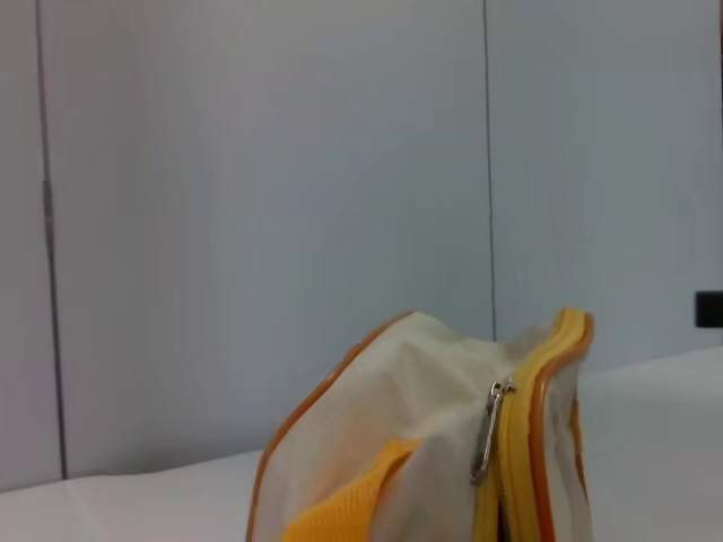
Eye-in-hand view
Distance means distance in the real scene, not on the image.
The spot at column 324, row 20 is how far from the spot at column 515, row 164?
About 24.4cm, straight-line.
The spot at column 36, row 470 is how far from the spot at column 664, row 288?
About 69.7cm, straight-line.
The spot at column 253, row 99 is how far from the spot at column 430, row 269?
About 22.5cm, straight-line.
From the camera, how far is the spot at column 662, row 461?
49.8cm from the camera.
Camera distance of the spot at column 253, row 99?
Its depth is about 54.5cm.
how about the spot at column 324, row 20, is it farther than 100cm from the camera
No.
